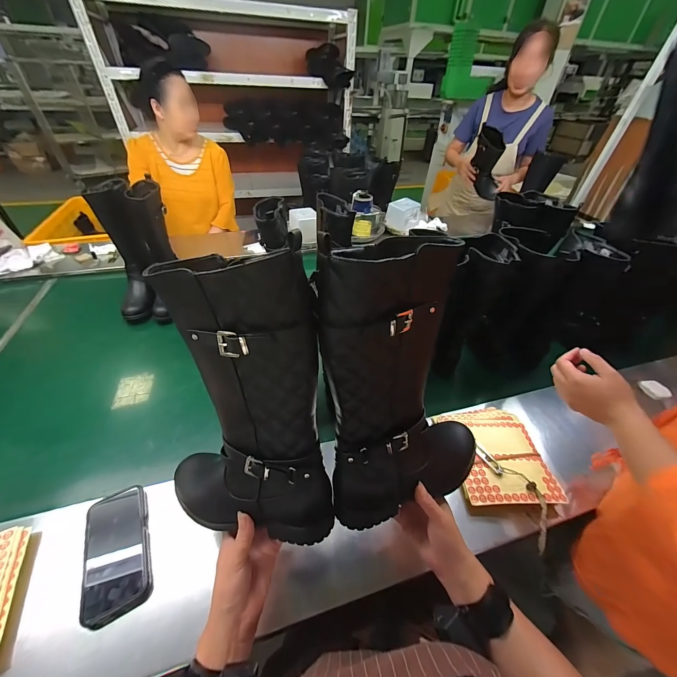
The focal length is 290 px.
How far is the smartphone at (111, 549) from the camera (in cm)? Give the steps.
Opposite edges: (123, 489), (114, 620)
Physical size across the view ≈ 19.8 cm
Size in the image = sqrt((123 - 114)^2 + (620 - 489)^2) = 131 px
Depth = focal length * physical size / size in the image = 290 * 19.8 / 131 = 43.8 cm
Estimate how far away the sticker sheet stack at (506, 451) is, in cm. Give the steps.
Opposite edges: (431, 419), (567, 502)
Physical size across the view ≈ 31.2 cm
Size in the image = sqrt((567 - 431)^2 + (502 - 419)^2) = 159 px
Depth = focal length * physical size / size in the image = 290 * 31.2 / 159 = 56.9 cm
